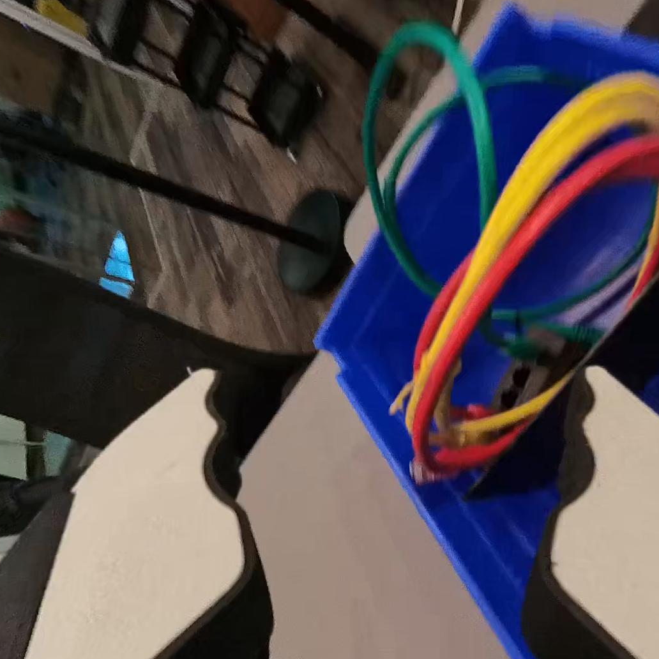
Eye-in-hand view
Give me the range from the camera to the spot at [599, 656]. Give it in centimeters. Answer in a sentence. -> It's 5.4 cm away.
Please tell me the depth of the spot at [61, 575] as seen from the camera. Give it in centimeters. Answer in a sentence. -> Its depth is about 7.3 cm.
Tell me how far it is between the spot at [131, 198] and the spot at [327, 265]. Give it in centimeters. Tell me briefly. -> Estimated: 267.2 cm.
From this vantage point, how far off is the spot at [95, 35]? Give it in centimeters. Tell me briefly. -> Maybe 189.6 cm.
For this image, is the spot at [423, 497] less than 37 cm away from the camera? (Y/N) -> Y
